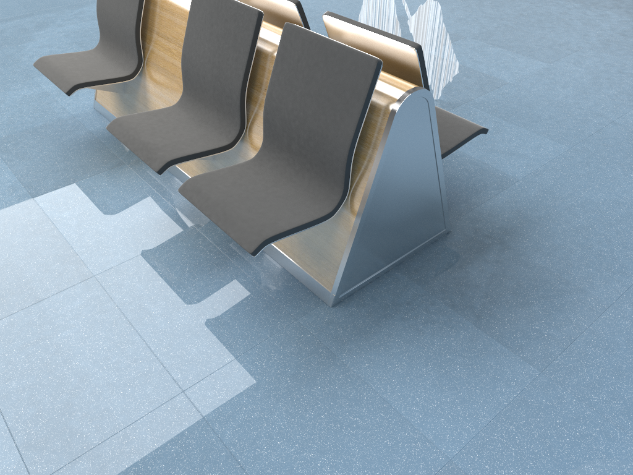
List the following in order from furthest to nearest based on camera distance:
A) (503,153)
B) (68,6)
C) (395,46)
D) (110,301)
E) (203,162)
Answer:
(68,6) → (503,153) → (203,162) → (110,301) → (395,46)

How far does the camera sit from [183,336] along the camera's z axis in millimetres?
2028

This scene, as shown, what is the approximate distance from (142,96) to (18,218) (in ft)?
3.02

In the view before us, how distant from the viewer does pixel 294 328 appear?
80.9 inches

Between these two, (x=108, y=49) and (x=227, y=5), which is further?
(x=108, y=49)

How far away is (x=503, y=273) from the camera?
2.29m

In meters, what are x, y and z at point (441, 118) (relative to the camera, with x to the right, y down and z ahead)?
(0.57, -0.54, 2.48)

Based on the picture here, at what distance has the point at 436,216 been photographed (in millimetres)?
2354

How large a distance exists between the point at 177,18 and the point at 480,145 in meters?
1.74

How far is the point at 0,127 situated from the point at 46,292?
1.60 meters

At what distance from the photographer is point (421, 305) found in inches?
84.5

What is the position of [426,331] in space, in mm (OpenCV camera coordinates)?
(409, 349, 2045)

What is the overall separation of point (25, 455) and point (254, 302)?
91cm

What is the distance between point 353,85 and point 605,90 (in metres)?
2.60

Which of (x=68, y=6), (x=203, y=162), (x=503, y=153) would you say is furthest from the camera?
(x=68, y=6)

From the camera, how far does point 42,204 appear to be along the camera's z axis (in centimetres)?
268

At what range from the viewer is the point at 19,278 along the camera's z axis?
227 cm

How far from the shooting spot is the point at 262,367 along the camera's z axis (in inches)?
75.6

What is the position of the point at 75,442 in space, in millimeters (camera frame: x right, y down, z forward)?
(-748, 637, 1703)

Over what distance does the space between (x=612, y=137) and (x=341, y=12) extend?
273 centimetres

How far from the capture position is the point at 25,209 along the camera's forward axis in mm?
2644

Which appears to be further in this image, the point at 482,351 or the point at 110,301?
the point at 110,301

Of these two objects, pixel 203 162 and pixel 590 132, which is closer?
pixel 203 162
